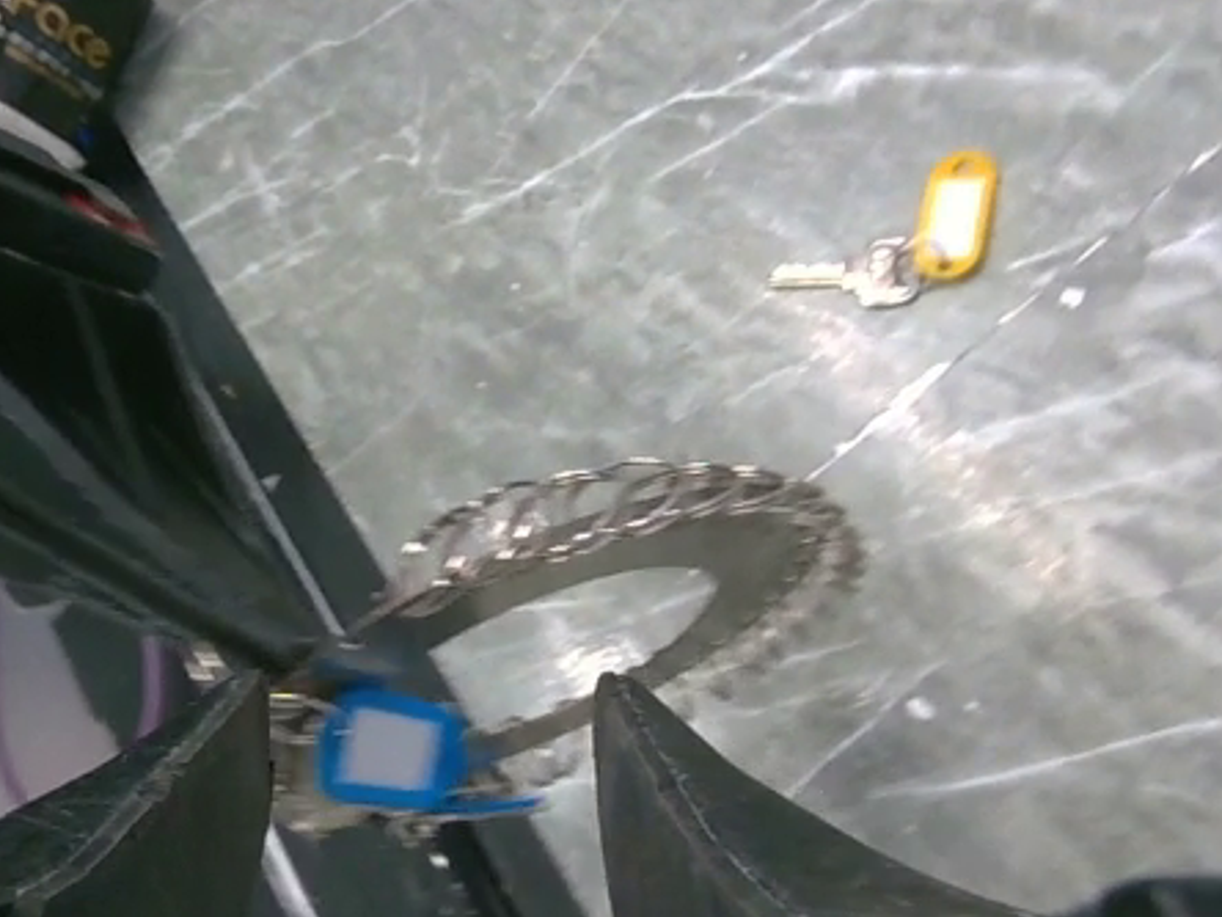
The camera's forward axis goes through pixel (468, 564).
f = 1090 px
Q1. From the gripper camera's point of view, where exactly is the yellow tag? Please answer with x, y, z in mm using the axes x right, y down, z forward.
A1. (168, -120, 368)

